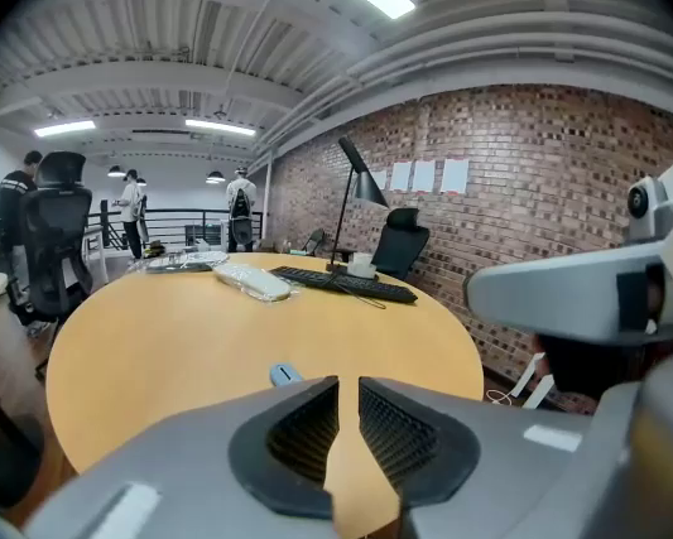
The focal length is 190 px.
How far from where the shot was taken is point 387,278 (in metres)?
0.785

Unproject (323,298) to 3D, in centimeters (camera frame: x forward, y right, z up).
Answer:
(48.1, -3.3, -7.4)

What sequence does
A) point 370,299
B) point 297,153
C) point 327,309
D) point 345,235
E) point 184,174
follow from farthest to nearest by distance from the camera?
point 184,174
point 297,153
point 345,235
point 370,299
point 327,309

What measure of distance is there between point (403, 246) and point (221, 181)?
17.664ft

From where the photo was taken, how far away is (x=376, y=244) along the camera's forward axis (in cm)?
206.2

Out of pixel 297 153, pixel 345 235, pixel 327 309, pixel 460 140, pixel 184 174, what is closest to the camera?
pixel 327 309

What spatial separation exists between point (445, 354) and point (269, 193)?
5.211 meters

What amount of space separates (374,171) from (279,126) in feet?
7.779

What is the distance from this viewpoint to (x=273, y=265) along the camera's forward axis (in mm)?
728

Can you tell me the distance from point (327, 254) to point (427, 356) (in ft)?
8.393

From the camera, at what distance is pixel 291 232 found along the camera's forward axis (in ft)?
12.212

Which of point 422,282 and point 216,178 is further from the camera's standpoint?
point 216,178

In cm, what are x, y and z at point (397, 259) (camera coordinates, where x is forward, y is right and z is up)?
(139.1, 45.5, 8.0)

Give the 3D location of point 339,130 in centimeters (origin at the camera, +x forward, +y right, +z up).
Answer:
(249.0, 1.7, 203.9)

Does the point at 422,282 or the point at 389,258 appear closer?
the point at 389,258

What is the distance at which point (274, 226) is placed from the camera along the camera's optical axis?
14.533 ft

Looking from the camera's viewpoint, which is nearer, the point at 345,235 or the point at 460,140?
the point at 460,140

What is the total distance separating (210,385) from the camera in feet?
0.583

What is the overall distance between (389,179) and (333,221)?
3.298 ft

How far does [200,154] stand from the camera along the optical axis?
4121 mm

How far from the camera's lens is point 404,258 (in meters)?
1.331

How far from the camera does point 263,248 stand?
169.63 inches

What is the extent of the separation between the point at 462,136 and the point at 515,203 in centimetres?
71.9
